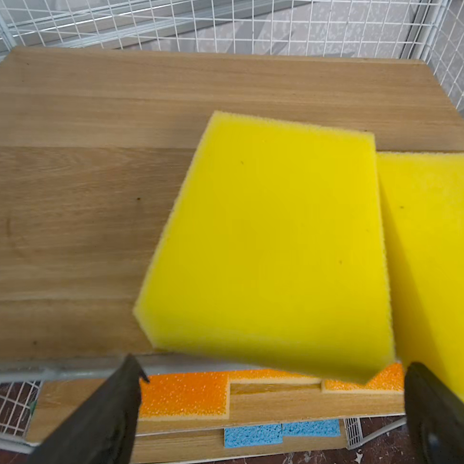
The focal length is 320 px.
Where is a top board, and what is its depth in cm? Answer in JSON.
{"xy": [15, 220], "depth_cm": 13.3}
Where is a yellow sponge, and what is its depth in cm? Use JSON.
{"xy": [277, 250], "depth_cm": 9.9}
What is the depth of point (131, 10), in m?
0.316
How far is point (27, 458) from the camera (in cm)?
6.3
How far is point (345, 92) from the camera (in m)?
0.207
